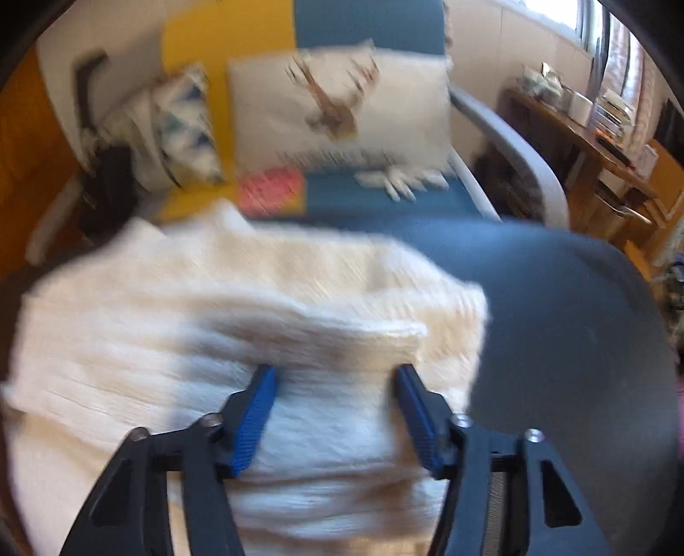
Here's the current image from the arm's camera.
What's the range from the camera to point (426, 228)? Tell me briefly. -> The z-distance from the camera to point (426, 228) is 20.2 cm.
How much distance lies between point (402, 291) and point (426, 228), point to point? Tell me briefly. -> The real-world distance between point (402, 291) and point (426, 228) is approximately 9.3 cm.
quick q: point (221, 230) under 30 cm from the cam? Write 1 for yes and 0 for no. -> 1
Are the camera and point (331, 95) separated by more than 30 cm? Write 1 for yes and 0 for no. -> 1
